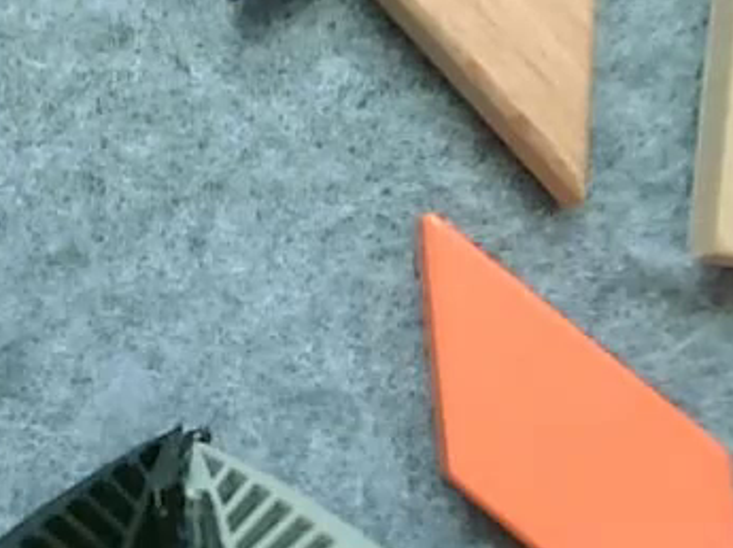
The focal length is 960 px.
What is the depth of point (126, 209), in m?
0.134
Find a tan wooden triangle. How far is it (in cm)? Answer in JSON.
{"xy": [498, 5], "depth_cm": 12.4}
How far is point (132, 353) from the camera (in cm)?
13.3
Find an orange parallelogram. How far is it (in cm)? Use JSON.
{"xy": [559, 440], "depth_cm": 12.1}
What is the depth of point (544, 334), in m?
0.122
